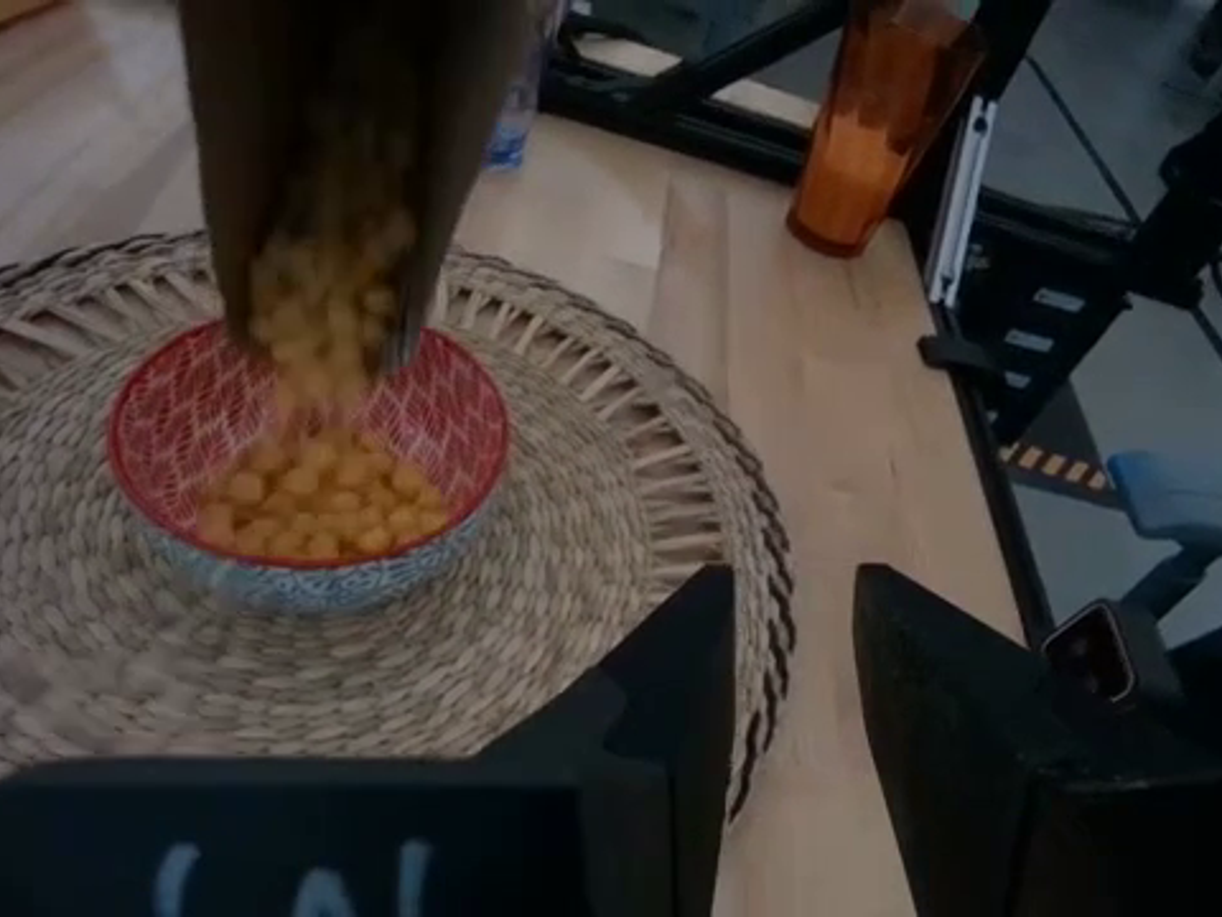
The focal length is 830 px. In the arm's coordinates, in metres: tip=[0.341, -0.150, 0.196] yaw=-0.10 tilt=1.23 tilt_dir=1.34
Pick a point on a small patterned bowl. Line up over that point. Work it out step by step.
Small patterned bowl: at (311, 464)
Spot straight below the gripper: below the image
Error right in the image ≈ -0.108 m
Error up in the image ≈ 0.129 m
Image right, in the arm's axes = (cos(yaw), sin(yaw)) = (cos(-0.10), sin(-0.10)) = (0.995, -0.100)
Image up, in the arm's axes = (-sin(yaw), cos(yaw)) = (0.100, 0.995)
Move = error right × image right + error up × image up = -0.108 × (0.995, -0.100) + 0.129 × (0.100, 0.995) = (-0.095, 0.139) m
Goal = tip + move = (0.341, -0.150) + (-0.095, 0.139) = (0.246, -0.011) m
Distance to move = √((-0.095)² + 0.139²) = 0.168 m
Already lined up (within 0.02 m)? 0.168 ≥ 0.02, so no
